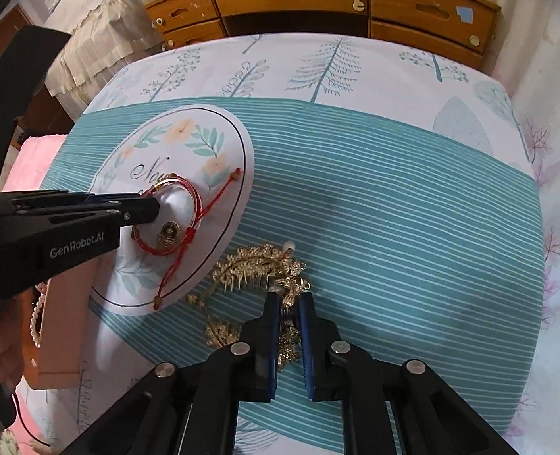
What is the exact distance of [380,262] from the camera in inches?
5.00

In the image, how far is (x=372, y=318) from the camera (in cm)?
11.7

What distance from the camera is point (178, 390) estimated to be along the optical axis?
2.37 inches

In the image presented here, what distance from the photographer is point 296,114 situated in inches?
7.05

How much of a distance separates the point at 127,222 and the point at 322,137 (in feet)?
0.48

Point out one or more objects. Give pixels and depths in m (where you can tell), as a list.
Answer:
- pearl strand [33,324]
- gold hair comb ornament [254,268]: 0.137 m
- wooden dresser [316,0]
- bracelet [193,199]

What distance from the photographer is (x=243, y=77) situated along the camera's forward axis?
0.708 feet

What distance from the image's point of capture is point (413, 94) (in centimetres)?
16.9

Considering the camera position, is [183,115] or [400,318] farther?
[183,115]

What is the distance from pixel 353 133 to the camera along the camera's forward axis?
0.16 metres

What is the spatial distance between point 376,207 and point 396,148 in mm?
52

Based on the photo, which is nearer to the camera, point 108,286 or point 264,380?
point 264,380

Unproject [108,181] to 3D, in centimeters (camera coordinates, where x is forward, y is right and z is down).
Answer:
(20.4, -17.8, -5.1)

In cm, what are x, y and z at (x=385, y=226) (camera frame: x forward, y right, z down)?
(13.4, 6.2, -0.1)

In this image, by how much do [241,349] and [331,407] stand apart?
2.90 inches

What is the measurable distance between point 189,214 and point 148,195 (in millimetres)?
49

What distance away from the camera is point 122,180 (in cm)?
19.7
